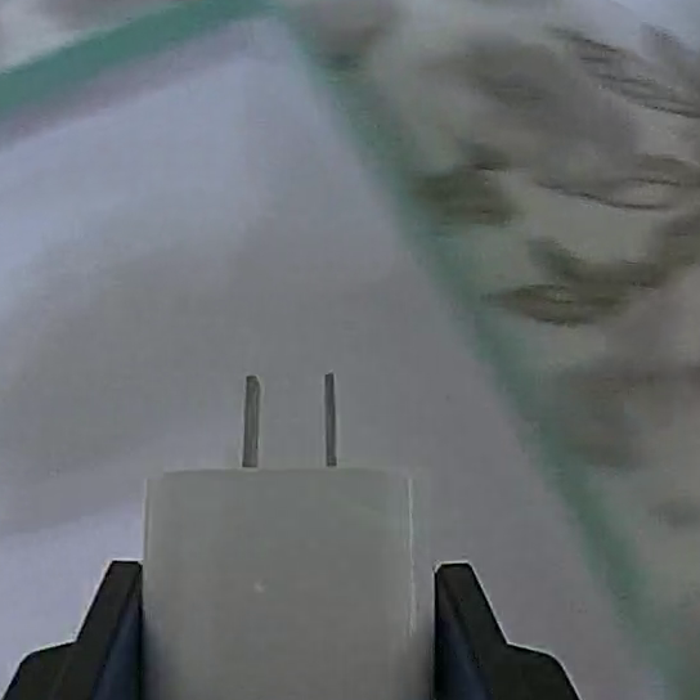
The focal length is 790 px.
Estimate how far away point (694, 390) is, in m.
0.20
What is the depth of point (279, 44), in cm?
23.7
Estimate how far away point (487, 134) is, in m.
0.24
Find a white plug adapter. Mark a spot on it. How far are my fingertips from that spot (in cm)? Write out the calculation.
Where the fingertips would meet: at (287, 591), depth: about 12.9 cm
White plug adapter: at (283, 592), depth: about 10.3 cm
Forward = object depth - fingertip depth = 10.3 - 12.9 = -2.6 cm
Right of the fingertips: about -0.1 cm
Down from the fingertips: about -0.7 cm
Total distance = sqrt(forward^2 + right^2 + down^2) = sqrt((-2.6)^2 + (-0.1)^2 + (-0.7)^2) = 2.7 cm
